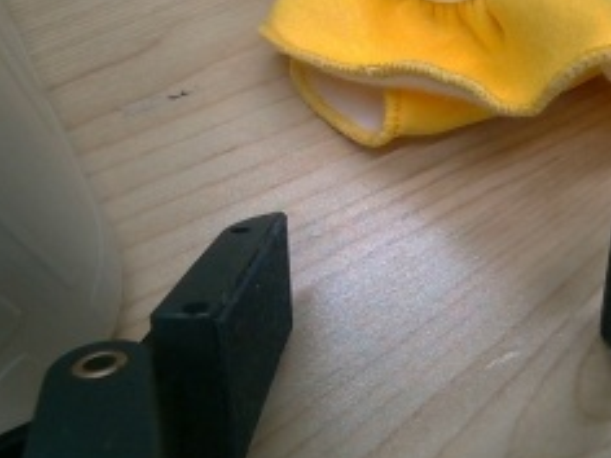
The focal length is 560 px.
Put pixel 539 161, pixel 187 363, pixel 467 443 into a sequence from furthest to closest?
pixel 539 161 → pixel 467 443 → pixel 187 363

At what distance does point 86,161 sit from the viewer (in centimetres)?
13.5

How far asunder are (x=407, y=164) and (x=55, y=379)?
0.082 m

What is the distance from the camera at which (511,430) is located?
94mm

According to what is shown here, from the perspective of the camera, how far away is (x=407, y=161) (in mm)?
124

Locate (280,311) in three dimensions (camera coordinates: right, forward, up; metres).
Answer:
(-0.004, 0.093, -0.013)

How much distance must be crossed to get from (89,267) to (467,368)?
0.069 m

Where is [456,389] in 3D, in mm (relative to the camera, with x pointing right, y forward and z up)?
(27, 99, -29)

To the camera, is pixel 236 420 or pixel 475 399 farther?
pixel 475 399

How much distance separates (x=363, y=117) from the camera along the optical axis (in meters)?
0.124

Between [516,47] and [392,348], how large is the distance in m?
0.061

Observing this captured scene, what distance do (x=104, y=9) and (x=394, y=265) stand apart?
110mm

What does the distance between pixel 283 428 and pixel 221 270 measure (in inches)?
1.47

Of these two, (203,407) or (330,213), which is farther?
(330,213)

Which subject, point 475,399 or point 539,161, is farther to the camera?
point 539,161

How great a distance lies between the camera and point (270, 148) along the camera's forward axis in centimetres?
13.1

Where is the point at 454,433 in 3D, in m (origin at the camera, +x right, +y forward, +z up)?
(0.026, 0.095, -0.036)

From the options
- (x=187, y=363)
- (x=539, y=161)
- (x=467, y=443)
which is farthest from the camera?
(x=539, y=161)

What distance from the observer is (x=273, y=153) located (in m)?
0.130

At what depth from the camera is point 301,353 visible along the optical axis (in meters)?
0.106

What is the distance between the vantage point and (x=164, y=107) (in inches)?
5.56

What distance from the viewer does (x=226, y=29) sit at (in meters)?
0.152

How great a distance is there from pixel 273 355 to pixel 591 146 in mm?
86
